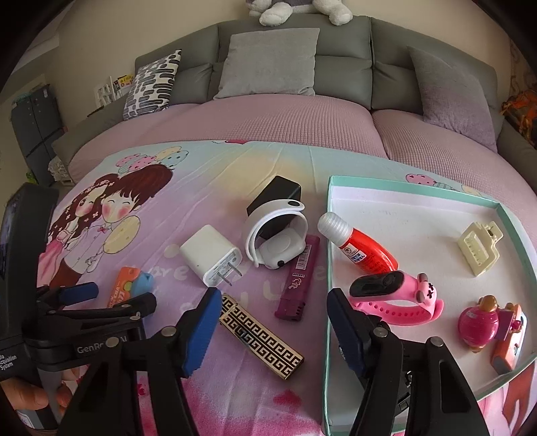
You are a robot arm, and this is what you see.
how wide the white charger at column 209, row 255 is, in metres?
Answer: Approx. 0.039 metres.
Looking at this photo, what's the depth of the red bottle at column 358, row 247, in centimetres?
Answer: Approx. 14.1 centimetres.
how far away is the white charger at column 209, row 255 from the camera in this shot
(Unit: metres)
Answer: Approx. 0.166 metres.
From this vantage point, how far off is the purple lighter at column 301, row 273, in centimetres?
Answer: Approx. 16.4 centimetres.
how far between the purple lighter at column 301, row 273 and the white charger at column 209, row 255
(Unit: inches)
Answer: Approx. 3.0 inches.
